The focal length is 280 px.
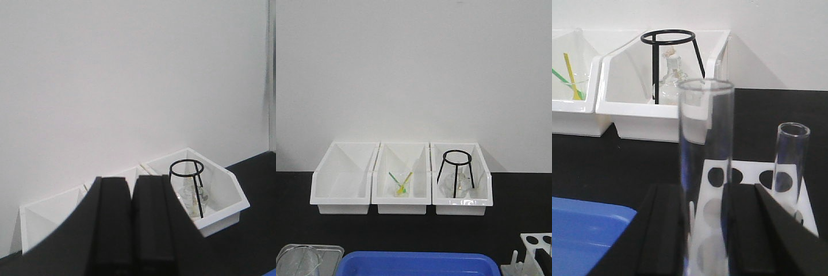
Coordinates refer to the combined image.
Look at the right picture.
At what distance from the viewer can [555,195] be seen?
33.2 cm

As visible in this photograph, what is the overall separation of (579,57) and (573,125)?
20.5 centimetres

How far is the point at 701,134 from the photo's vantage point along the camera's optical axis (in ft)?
0.305

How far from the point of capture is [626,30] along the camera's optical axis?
556 millimetres

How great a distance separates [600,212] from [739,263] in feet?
0.689

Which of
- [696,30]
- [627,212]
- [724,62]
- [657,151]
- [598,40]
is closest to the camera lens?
[627,212]

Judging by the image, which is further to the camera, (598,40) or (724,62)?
(598,40)

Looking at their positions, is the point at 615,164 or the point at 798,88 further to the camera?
the point at 798,88

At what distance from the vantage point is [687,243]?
0.102 metres

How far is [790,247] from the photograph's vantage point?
0.068m

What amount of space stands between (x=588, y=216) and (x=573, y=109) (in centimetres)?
18.2

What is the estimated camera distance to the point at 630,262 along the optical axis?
0.231 ft

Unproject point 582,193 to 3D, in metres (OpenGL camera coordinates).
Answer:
(-0.120, -0.063, -0.330)

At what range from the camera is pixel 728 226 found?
93 mm

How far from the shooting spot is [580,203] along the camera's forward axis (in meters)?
0.271

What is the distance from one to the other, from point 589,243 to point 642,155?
0.142 meters

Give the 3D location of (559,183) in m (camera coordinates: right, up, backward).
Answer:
(-0.154, -0.054, -0.349)
